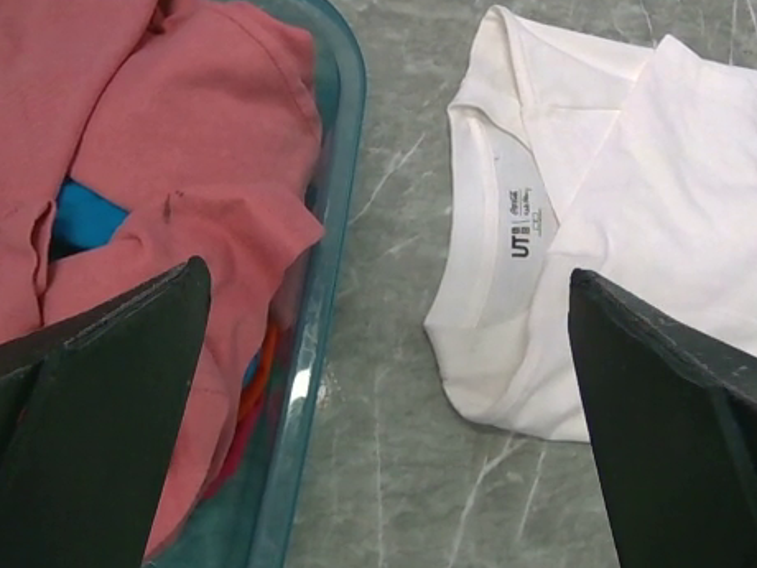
Would the white cloth at pixel 731,191 be on the left or right hand side of a person facing the camera head-on? -> left
If this photo were printed on thin paper and viewed from the printed side, on which side would the teal basket at pixel 252,527 be: right or left? -> left
